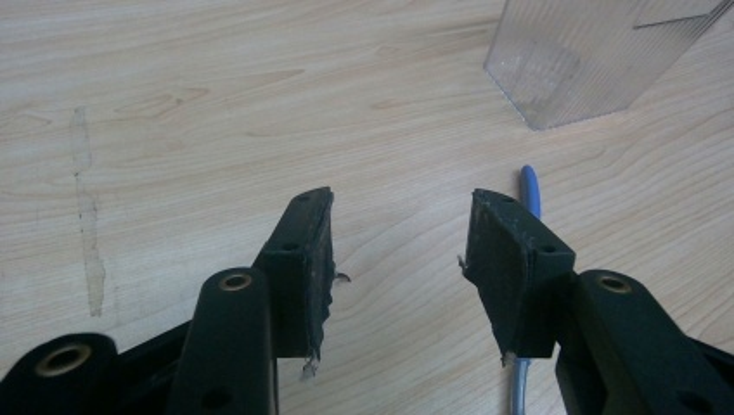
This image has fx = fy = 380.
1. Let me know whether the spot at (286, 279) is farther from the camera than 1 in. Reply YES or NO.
YES
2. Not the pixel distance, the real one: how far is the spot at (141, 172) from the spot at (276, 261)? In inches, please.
7.8
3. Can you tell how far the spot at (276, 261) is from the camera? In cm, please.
7.7
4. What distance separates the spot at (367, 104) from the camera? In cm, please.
28.0
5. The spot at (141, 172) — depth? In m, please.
0.229
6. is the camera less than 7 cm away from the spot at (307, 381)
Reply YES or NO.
NO
